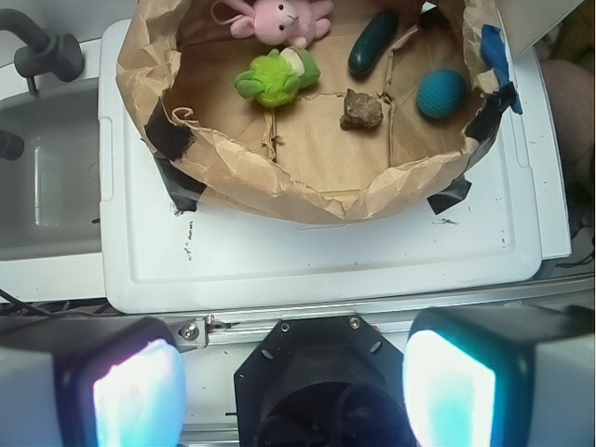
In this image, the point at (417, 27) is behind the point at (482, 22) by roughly 4.1in.
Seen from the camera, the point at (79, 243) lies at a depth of 12.3in.
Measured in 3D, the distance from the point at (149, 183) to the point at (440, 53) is 12.0in.
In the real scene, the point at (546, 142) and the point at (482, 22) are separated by 7.1in, point to point.
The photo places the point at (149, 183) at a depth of 11.5in.
